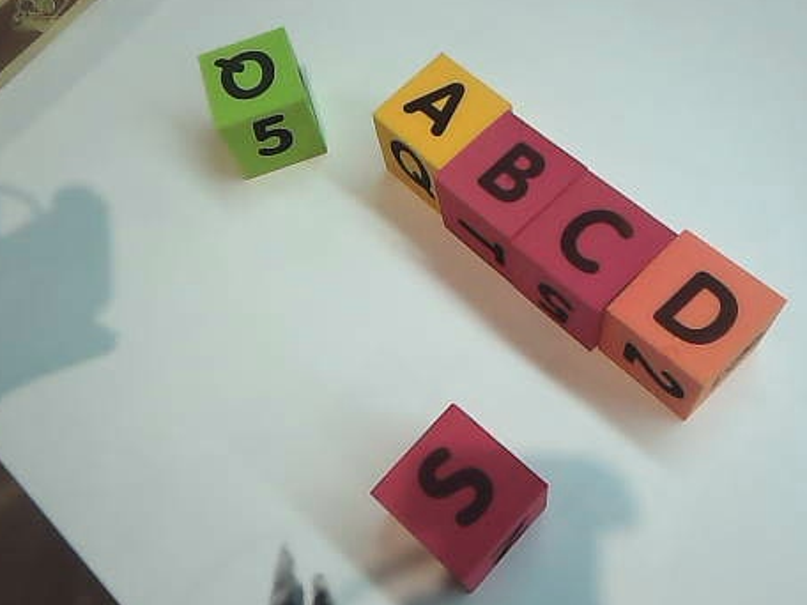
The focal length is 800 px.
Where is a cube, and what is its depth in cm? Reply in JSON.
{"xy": [261, 105], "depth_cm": 41.6}
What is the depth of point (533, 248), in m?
0.356
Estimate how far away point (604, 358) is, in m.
0.381
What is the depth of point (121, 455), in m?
0.405
